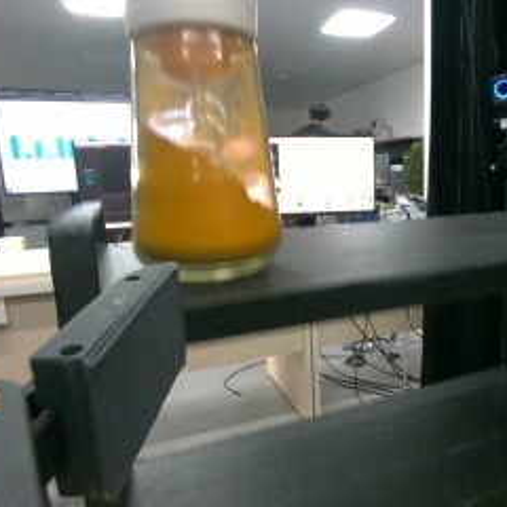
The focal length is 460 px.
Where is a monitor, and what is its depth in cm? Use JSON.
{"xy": [45, 119], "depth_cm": 361.7}
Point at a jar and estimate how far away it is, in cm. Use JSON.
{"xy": [205, 216], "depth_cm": 21.5}
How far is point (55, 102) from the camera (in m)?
3.629
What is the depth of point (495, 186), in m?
1.220
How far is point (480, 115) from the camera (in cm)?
117.7
